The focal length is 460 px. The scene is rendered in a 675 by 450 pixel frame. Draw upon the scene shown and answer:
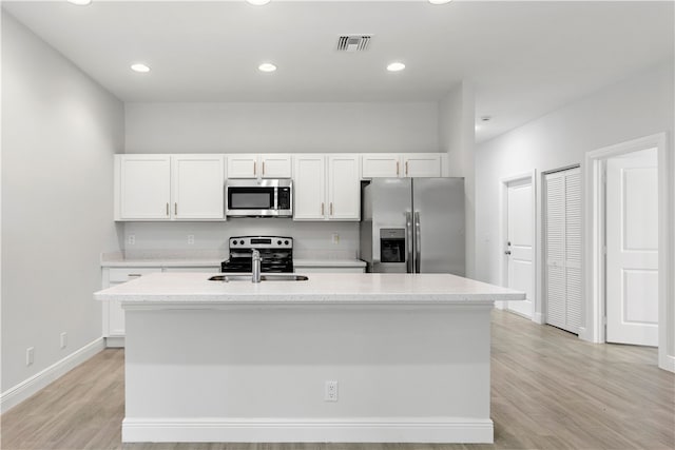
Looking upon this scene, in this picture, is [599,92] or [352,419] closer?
[352,419]

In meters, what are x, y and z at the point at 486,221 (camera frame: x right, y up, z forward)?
(2.40, 0.05, 7.34)

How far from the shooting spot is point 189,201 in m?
4.94

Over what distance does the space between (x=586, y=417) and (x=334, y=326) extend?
1762 millimetres

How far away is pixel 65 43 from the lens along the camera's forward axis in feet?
11.8

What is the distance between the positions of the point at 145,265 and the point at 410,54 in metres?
3.21

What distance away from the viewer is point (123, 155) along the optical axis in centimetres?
490

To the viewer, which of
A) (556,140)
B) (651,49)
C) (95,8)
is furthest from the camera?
(556,140)

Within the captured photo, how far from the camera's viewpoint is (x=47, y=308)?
3568 millimetres

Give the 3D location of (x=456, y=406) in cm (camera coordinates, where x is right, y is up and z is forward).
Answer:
(67, -102, 258)

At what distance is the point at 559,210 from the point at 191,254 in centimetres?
445

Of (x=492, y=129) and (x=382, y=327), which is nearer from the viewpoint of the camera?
(x=382, y=327)

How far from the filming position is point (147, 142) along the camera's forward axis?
525 centimetres

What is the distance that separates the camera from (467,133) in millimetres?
4496

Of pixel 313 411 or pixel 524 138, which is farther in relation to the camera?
pixel 524 138

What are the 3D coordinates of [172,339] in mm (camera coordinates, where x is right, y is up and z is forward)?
(-925, -645, 2561)

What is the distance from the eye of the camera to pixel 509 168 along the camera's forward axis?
21.9 ft

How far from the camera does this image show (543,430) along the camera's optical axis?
2711 millimetres

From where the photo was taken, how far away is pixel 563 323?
5.52 meters

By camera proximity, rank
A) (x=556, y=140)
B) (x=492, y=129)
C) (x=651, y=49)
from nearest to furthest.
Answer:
(x=651, y=49)
(x=556, y=140)
(x=492, y=129)

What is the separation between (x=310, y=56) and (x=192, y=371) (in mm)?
2672

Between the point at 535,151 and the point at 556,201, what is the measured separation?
0.78 meters

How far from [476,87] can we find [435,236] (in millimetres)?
1657
